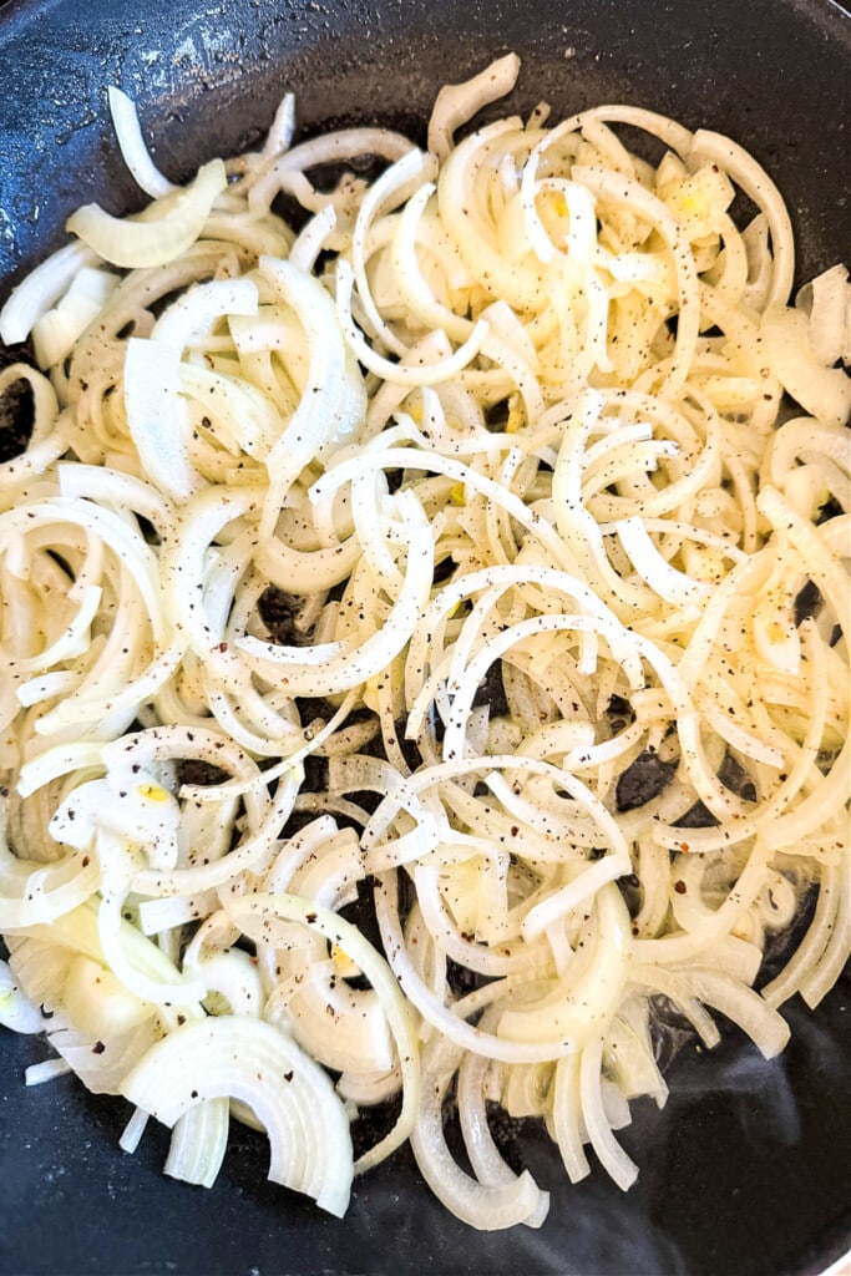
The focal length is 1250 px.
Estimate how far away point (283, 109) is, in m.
0.34
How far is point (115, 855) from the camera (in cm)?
29.8
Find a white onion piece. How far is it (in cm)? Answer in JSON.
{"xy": [256, 1085], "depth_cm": 30.0}
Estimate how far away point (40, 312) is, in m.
0.33
